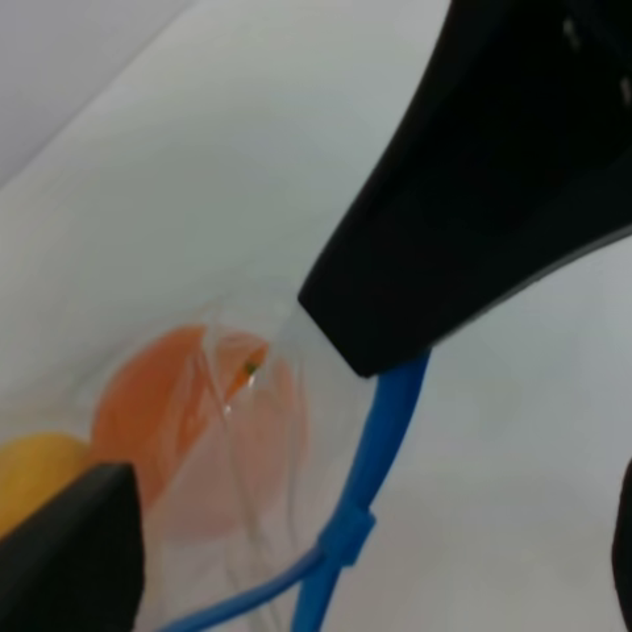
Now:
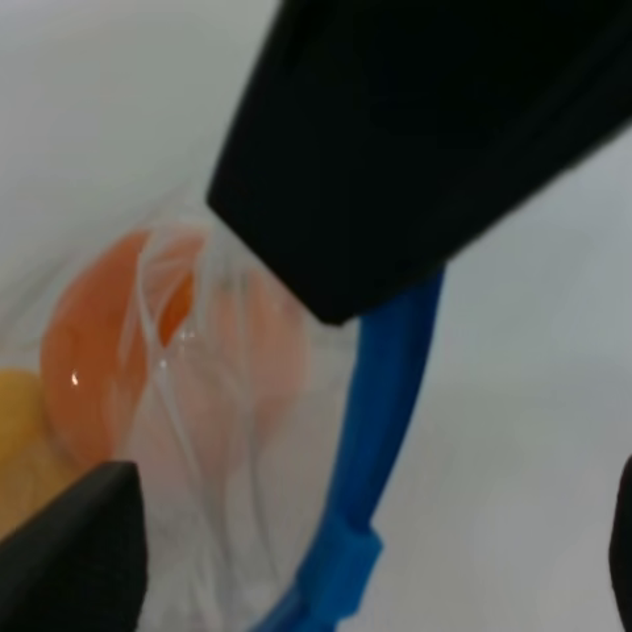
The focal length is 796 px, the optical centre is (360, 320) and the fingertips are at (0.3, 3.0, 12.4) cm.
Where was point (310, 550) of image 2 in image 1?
[329, 522]
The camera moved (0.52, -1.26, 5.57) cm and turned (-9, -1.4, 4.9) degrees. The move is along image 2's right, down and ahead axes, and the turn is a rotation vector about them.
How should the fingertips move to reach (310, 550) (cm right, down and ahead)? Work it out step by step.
In image 1: (329, 522)
Lens distortion: small
Without the rotation = (329, 522) rotated by (9, 1.4, -4.9) degrees = (361, 394)
Disparity in y = 394 - 550 = -156 px
Pixels from centre = 394 - 320 = 74 px
Depth = (focal length * move down - pixels from centre * move ahead) / disparity = (796 * (-1.26) - 74 * 5.57) / (-156) = (-1002.96 - 412.18) / (-156) = -1415.14 / (-156) = 9.1 cm
Right of the camera = (x - centre x) * depth / focal length = (310 - 360) * 9.1 / 796 = -0.6 cm
Down from the camera = (y - centre y) * depth / focal length = (550 - 320) * 9.1 / 796 = 2.6 cm
From the fingertips = (right, down, depth) - fingertips = (-0.6, 2.6, 9.1) - (0.3, 3.0, 12.4) = (-0.9, -0.4, -3.3) cm
Is that point where the fingertips would close? maybe
